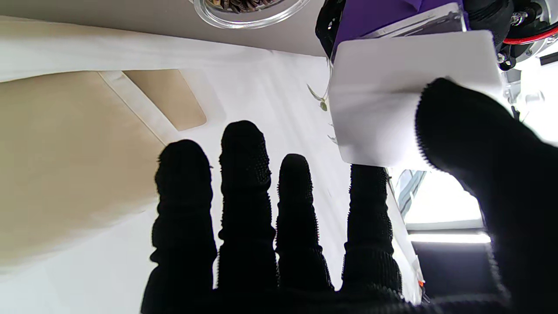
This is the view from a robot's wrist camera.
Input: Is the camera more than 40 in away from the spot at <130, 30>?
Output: No
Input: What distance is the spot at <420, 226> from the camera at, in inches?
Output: The camera is 88.3 in from the spot at <420, 226>.
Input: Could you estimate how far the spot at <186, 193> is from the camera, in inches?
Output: Depth: 3.4 in.
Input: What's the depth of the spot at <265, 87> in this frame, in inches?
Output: About 23.9 in from the camera.
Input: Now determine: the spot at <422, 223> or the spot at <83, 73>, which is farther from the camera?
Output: It would be the spot at <422, 223>.
